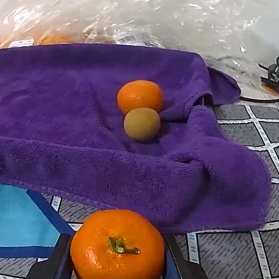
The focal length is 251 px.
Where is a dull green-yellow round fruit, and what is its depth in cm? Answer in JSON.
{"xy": [142, 124], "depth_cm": 18.3}
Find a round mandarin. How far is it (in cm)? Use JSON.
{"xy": [117, 254], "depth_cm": 9.2}
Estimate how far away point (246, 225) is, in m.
0.137
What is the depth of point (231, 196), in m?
0.136
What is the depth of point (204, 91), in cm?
19.1
